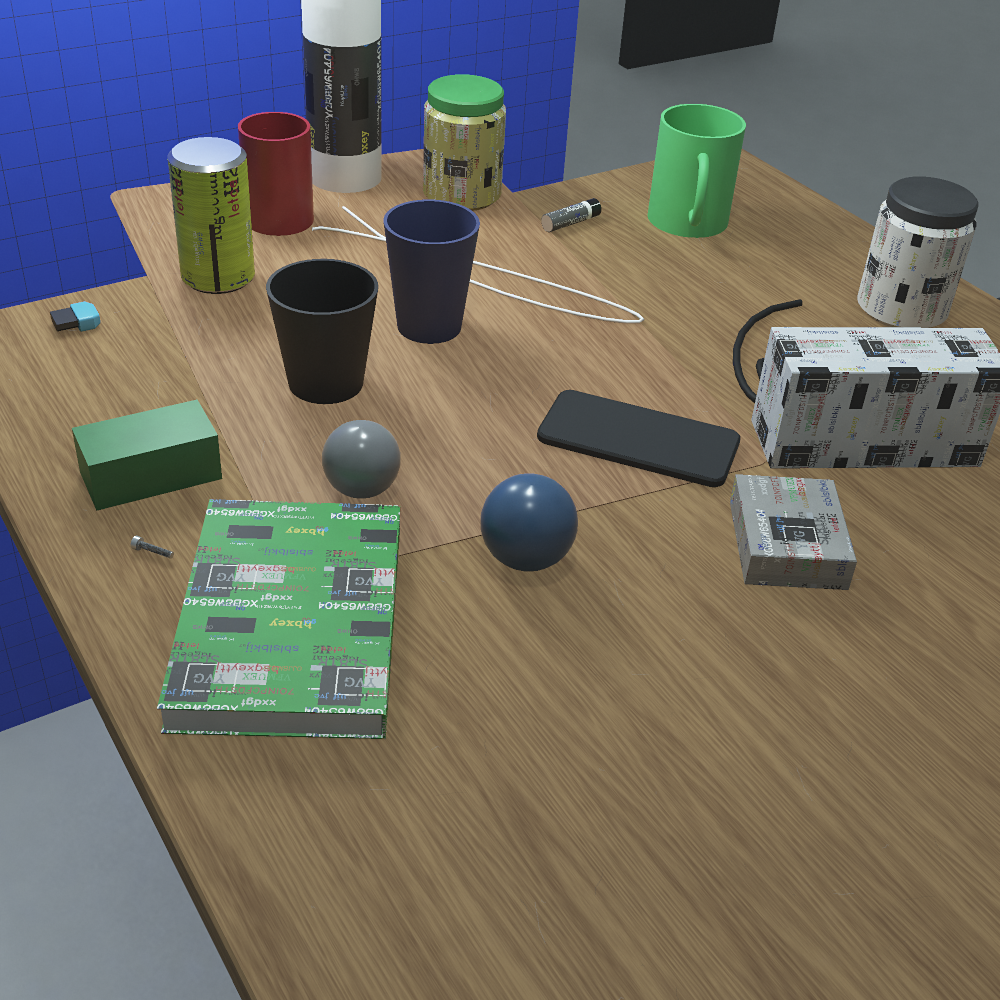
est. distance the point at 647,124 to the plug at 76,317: 281.9 centimetres
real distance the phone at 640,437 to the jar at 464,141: 41.5 centimetres
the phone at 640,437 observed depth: 101.3 centimetres
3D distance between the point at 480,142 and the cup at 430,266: 26.2 centimetres
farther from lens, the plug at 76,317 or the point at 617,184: The point at 617,184
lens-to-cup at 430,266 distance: 106.0 centimetres
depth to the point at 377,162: 133.6 centimetres
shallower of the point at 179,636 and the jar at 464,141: The point at 179,636
